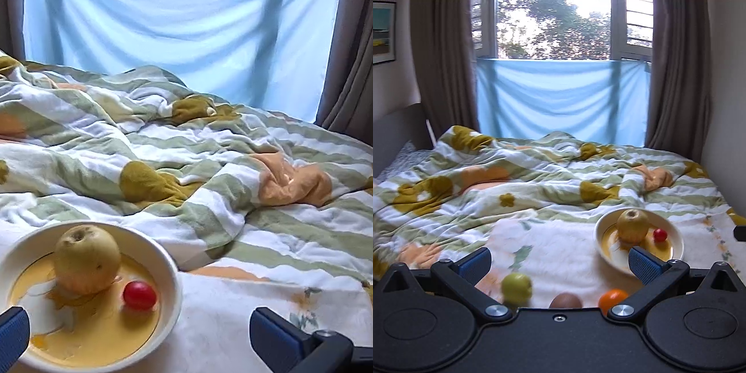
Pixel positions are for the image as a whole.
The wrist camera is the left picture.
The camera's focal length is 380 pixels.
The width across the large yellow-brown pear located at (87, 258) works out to seven centimetres.
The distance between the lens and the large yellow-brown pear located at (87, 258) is thirty-seven centimetres.
